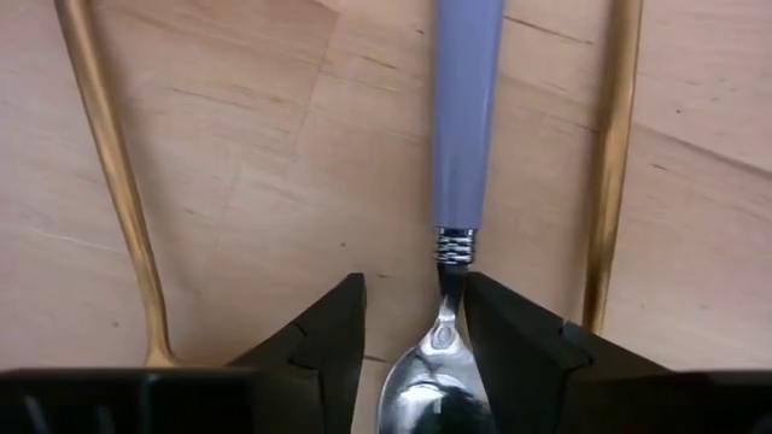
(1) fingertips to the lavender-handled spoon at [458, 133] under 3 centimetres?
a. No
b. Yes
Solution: a
